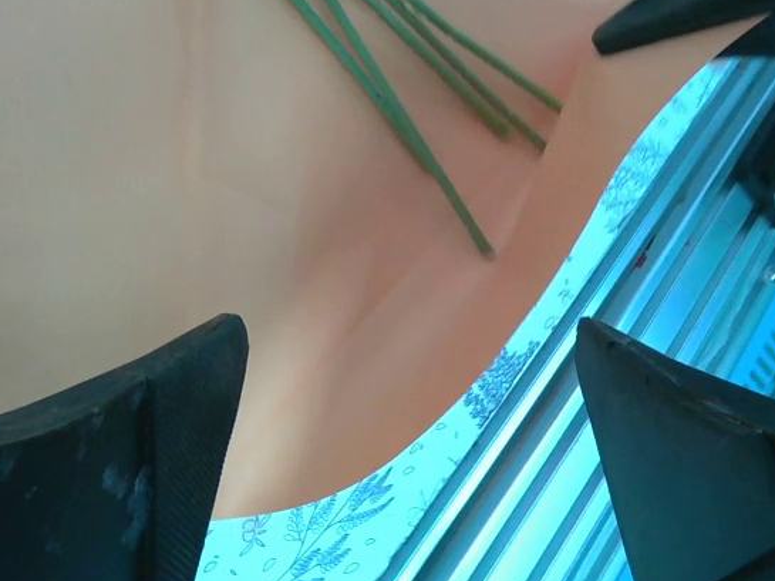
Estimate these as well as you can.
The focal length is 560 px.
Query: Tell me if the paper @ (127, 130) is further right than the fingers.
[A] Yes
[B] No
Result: B
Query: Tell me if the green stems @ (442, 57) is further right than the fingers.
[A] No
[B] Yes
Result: B
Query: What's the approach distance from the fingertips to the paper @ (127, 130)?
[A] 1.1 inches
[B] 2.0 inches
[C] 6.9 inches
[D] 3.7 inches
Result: D
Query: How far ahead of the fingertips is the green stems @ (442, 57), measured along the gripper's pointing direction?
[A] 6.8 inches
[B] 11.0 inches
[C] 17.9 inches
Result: A
